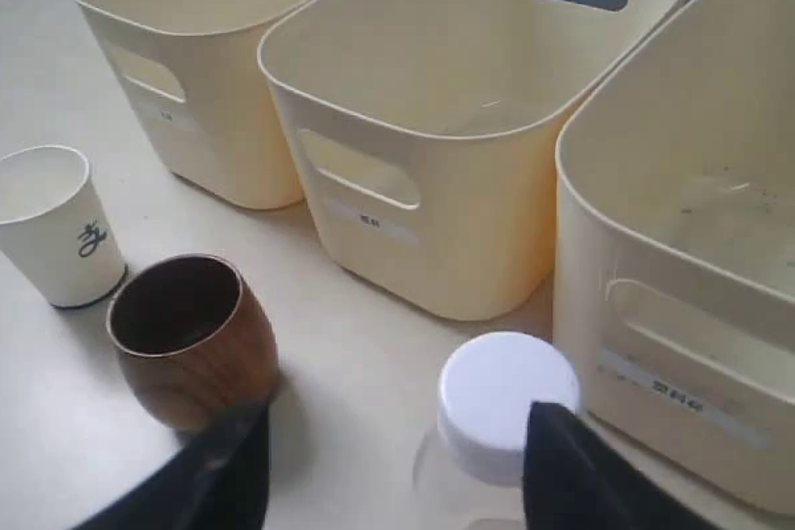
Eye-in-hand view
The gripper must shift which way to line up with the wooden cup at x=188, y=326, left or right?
left
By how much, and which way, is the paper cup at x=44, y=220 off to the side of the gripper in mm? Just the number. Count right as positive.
-197
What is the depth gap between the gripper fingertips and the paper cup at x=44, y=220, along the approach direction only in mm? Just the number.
255
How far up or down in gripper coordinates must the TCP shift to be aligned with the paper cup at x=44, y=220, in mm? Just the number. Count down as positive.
+29
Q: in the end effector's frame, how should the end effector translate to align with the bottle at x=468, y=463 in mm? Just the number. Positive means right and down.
[+18, +38]
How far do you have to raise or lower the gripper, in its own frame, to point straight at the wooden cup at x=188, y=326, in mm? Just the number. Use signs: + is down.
+83
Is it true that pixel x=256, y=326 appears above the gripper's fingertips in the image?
yes
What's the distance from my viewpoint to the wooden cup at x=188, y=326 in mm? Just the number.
363
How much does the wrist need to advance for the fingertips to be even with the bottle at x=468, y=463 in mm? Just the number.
46
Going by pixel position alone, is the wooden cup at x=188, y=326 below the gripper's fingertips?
no
